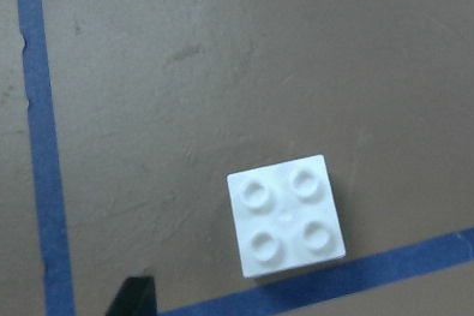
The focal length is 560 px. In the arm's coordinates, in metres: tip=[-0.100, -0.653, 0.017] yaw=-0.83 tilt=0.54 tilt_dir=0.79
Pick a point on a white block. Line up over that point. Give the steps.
White block: pixel (282, 203)
Where the gripper would land: (320, 291)
Offset right in the image ~ -0.011 m
Offset up in the image ~ 0.025 m
Image right, in the arm's axes = (cos(yaw), sin(yaw)) = (cos(-0.83), sin(-0.83)) = (0.675, -0.738)
Image up, in the arm's axes = (-sin(yaw), cos(yaw)) = (0.738, 0.675)
Move = offset right * image right + offset up * image up = -0.011 * (0.675, -0.738) + 0.025 * (0.738, 0.675) = (0.011, 0.025) m
Goal = tip + move = (-0.100, -0.653) + (0.011, 0.025) = (-0.089, -0.628) m
Distance to move = sqrt(0.011**2 + 0.025**2) = 0.027 m
Lined up to begin with (within 0.02 m)? 0.027 >= 0.02, so no
